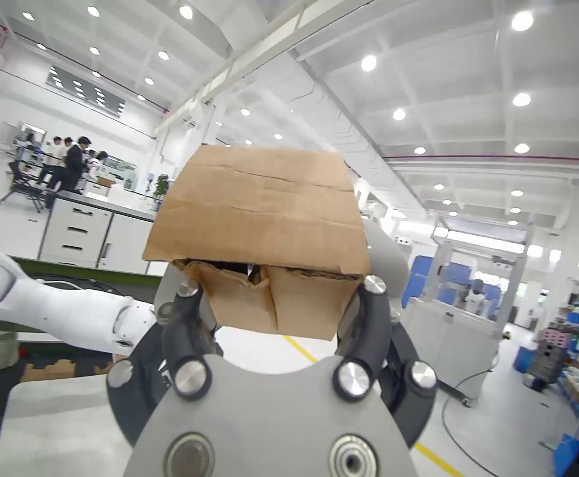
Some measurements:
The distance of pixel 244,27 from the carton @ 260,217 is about 5.82 m.
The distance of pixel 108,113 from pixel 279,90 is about 5.39 m.
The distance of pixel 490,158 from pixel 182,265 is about 7.37 m.
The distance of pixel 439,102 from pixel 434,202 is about 4.41 m.
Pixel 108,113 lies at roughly 6.39 m from the camera.
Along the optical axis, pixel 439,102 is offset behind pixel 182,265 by 4.16 m.
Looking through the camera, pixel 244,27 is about 4.14 m away.
